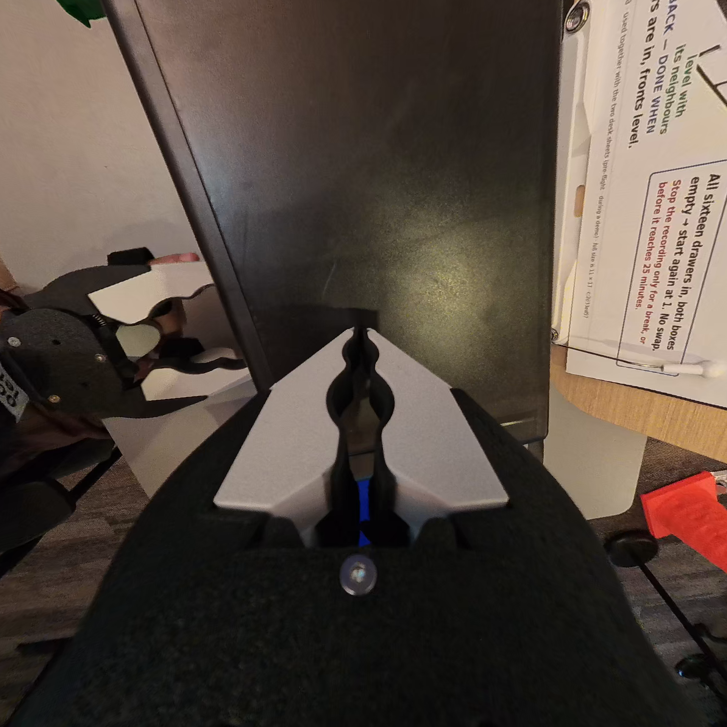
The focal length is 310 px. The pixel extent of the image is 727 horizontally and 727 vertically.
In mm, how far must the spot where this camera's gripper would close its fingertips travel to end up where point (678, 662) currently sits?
3377

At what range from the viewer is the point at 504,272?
14.6 centimetres

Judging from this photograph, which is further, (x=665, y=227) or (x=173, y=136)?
(x=665, y=227)

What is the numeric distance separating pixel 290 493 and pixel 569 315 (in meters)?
0.260

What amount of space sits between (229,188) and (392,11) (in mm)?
86

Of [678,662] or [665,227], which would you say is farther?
[678,662]

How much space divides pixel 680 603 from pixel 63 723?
9.220 feet

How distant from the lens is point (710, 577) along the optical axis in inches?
64.50

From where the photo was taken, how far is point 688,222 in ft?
0.577

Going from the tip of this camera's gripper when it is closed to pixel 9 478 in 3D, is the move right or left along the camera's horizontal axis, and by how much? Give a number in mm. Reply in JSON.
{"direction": "left", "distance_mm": 502}

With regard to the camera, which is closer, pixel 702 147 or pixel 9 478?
pixel 702 147

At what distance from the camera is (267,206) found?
0.129 metres

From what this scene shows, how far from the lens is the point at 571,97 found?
0.614ft

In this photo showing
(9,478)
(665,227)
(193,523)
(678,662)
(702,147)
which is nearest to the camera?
(193,523)

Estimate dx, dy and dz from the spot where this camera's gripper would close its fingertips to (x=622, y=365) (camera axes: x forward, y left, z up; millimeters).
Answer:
(75, -194, -16)

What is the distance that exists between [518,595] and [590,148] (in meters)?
0.262

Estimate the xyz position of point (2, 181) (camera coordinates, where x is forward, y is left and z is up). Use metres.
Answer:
(0.300, 0.355, 0.179)

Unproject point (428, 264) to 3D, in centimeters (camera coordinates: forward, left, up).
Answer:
(14.2, -3.0, 4.6)

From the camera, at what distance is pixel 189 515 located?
0.062 m

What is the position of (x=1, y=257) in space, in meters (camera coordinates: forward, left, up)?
(0.326, 0.387, 0.114)

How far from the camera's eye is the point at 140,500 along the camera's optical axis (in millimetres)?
1269

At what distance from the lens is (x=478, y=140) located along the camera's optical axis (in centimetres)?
12.4

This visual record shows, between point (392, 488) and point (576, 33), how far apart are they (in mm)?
268

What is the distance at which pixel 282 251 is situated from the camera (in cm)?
13.6

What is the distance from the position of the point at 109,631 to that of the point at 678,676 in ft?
11.848

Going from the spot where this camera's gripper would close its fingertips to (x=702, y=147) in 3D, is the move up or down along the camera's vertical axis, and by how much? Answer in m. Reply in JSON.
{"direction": "up", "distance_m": 0.099}

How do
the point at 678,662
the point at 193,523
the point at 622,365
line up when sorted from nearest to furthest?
1. the point at 193,523
2. the point at 622,365
3. the point at 678,662
